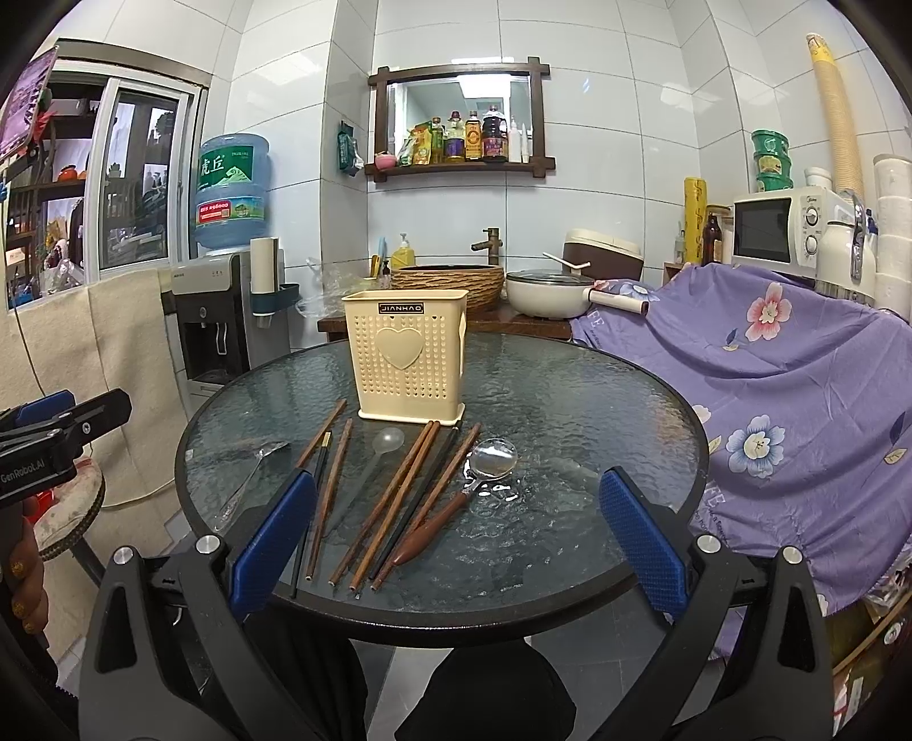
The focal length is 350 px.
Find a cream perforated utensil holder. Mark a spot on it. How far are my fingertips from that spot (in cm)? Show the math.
Where the fingertips would meet: pixel (458, 464), depth ~ 12.9 cm
Cream perforated utensil holder: pixel (408, 357), depth ~ 40.7 cm
Ahead = object depth - fingertip depth = 40.7 - 12.9 = 27.8 cm
Right of the fingertips ~ -5.6 cm
Down from the fingertips ~ -4.9 cm
Distance = sqrt(ahead**2 + right**2 + down**2) = sqrt(27.8**2 + (-5.6)**2 + (-4.9)**2) = 28.8 cm
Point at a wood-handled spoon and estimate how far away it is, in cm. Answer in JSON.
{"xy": [491, 459], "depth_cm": 32.3}
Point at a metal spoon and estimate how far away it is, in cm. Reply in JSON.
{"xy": [251, 473], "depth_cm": 31.5}
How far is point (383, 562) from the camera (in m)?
0.221
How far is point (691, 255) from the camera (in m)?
1.071
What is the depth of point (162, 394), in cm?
87.9
